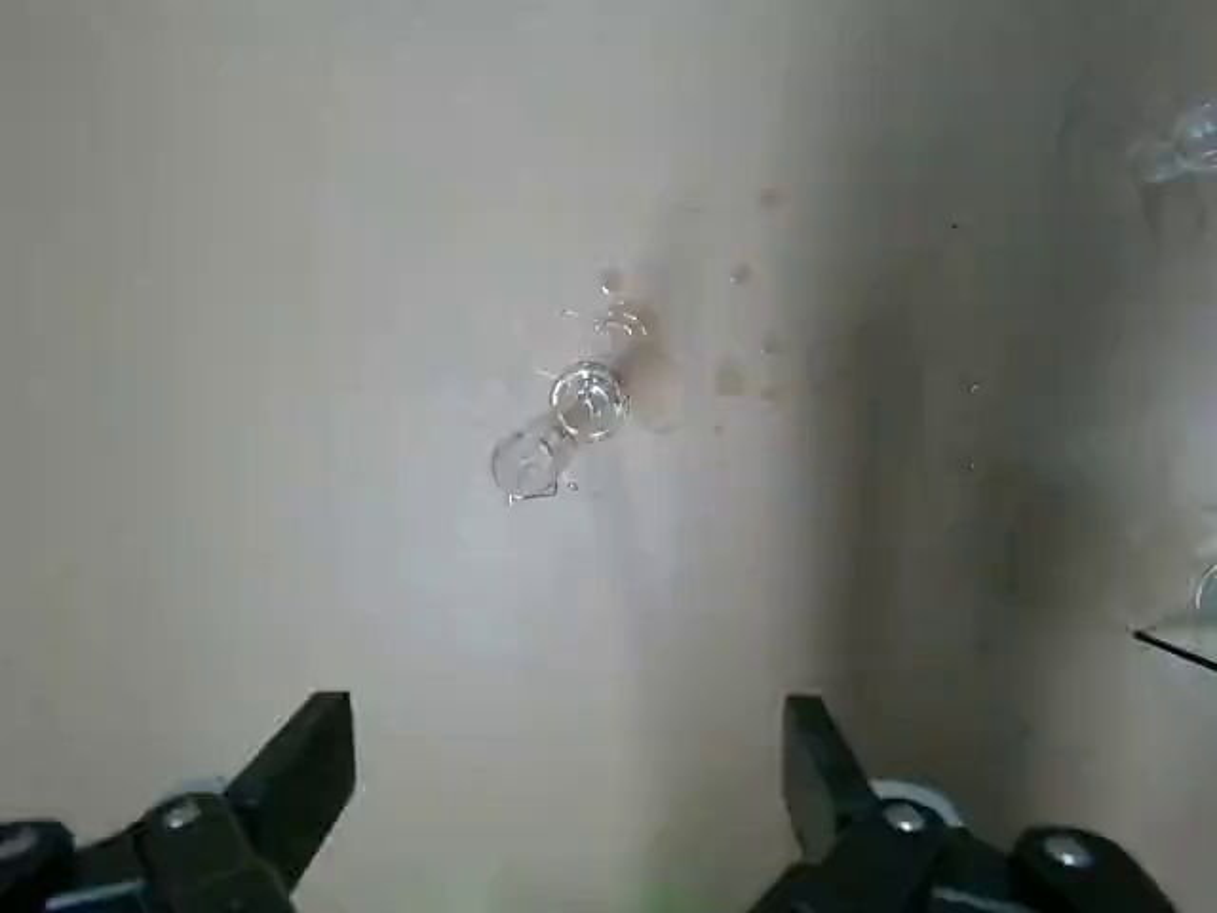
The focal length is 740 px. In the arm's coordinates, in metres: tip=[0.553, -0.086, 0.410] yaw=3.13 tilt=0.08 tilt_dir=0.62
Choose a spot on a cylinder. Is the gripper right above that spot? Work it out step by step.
Cylinder: at (580, 407)
Going straight down, the gripper lands at: (646, 438)
Offset right in the image: about -0.050 m
Offset up in the image: about 0.023 m
Image right, in the arm's axes = (cos(yaw), sin(yaw)) = (cos(3.13), sin(3.13)) = (-1.000, 0.012)
Image up, in the arm's axes = (-sin(yaw), cos(yaw)) = (-0.012, -1.000)
Move = offset right * image right + offset up * image up = -0.050 * (-1.000, 0.012) + 0.023 * (-0.012, -1.000) = (0.050, -0.024) m
Goal = tip + move = (0.553, -0.086) + (0.050, -0.024) = (0.603, -0.110) m
Length of the move = sqrt(0.050^2 + (-0.024)^2) = 0.055 m
Lined up (within 0.02 m)? 0.055 >= 0.02, so no
